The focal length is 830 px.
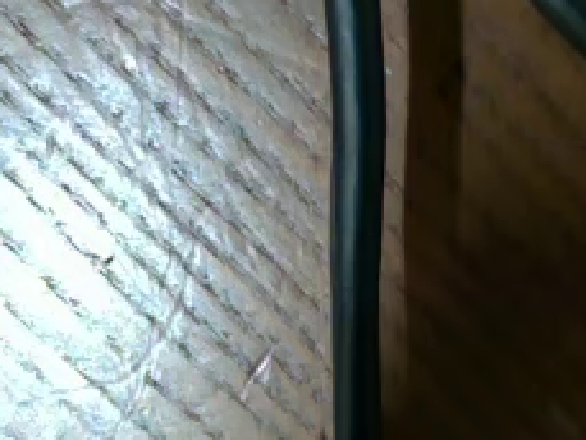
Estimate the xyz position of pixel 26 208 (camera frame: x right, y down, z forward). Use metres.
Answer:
(-0.028, -0.001, 0.091)

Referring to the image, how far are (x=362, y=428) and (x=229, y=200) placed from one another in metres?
0.028

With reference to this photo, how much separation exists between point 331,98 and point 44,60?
2.9 centimetres

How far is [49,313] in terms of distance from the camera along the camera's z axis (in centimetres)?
9.4

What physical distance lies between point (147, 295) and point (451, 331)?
3.3 cm

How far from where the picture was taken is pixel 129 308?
3.63 inches

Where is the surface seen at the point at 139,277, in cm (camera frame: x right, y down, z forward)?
(-1.6, 0.6, 9.1)

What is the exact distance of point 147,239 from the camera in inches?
3.52

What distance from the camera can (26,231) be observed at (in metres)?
0.092

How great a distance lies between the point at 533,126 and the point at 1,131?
0.054m

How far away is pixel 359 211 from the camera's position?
0.081 metres

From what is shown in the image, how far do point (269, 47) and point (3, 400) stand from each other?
0.052 meters

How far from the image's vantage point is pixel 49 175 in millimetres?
89

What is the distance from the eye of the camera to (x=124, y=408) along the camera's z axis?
0.315 feet

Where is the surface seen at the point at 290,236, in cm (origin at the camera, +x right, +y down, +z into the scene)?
(0.0, 0.2, 8.7)

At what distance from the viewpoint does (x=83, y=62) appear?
0.280ft

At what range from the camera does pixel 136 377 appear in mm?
95

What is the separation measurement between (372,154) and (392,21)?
13 millimetres
